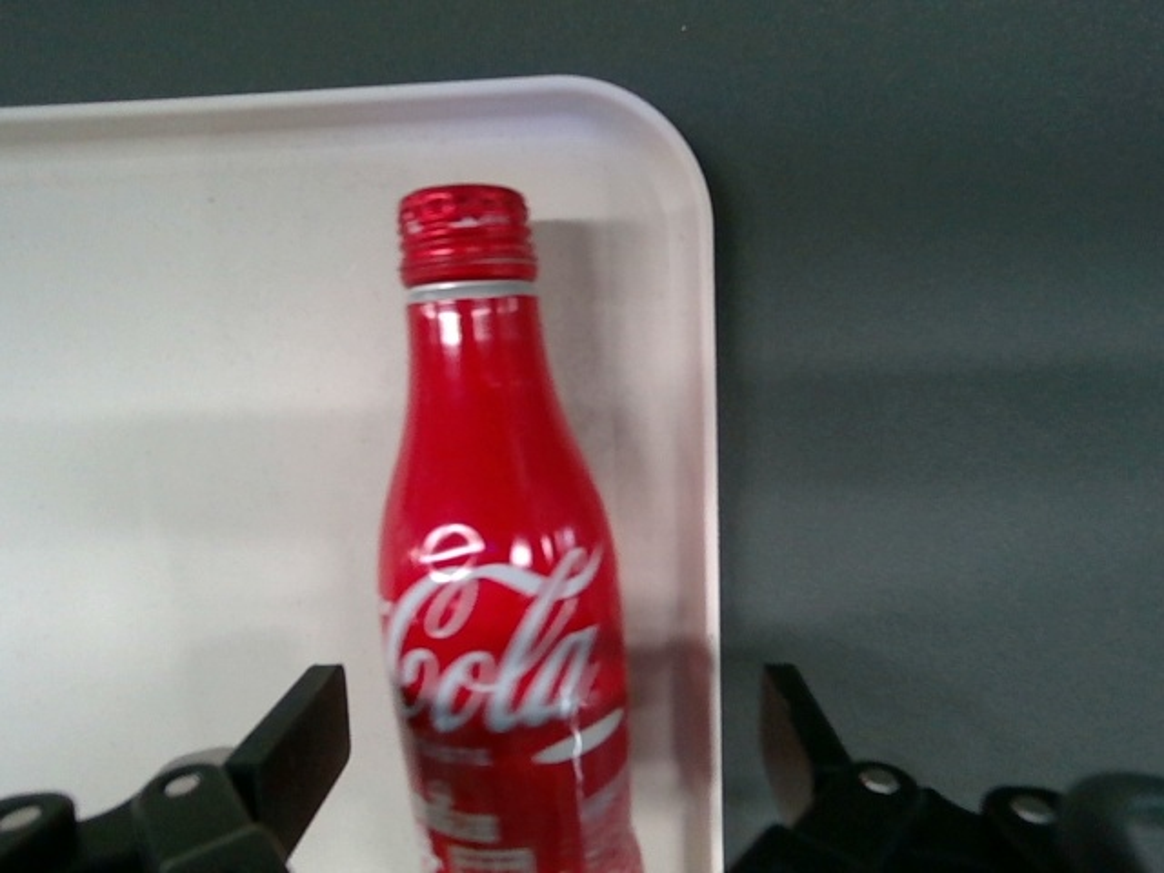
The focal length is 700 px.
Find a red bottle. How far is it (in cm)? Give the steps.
Pixel: (501, 602)
Edge pixels: (383, 542), (606, 523)
Apparent span = √((606 - 383)² + (542 - 523)²) = 224 px
Actual span ≈ 4.5 cm
Depth = focal length × actual span / apparent span = 700 × 4.5 / 224 = 14.1 cm
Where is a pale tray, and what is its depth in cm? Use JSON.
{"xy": [180, 364], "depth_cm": 18.4}
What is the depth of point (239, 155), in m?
0.177
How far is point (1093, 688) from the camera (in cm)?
18.7
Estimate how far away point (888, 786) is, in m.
0.092
